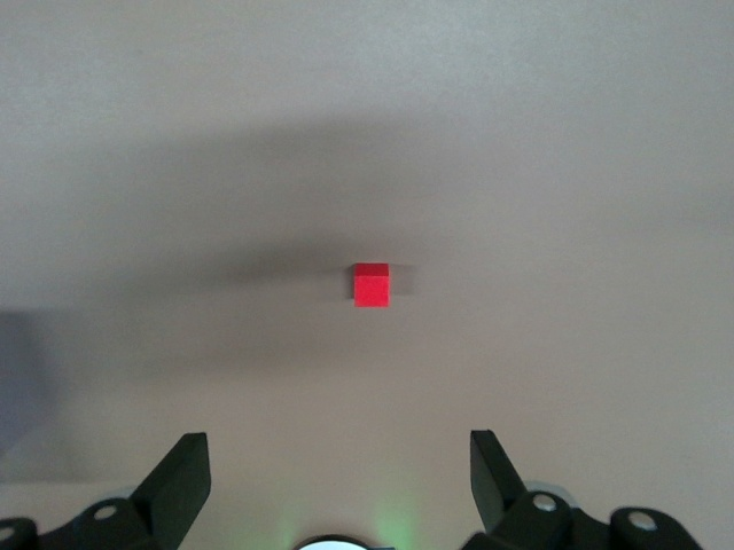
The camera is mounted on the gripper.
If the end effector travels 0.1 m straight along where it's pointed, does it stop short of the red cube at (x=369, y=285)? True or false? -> True.
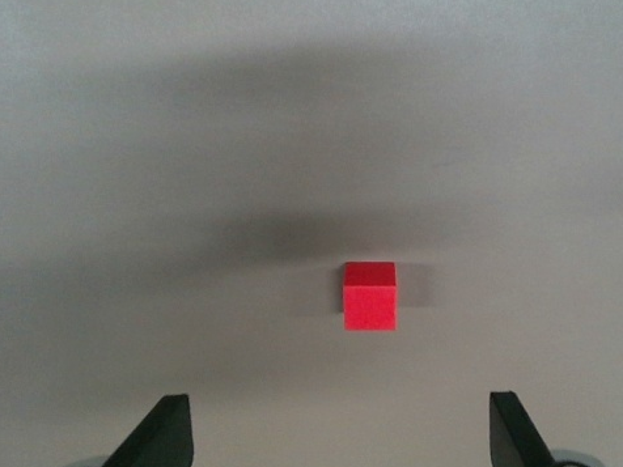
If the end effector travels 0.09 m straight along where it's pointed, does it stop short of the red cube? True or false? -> True.
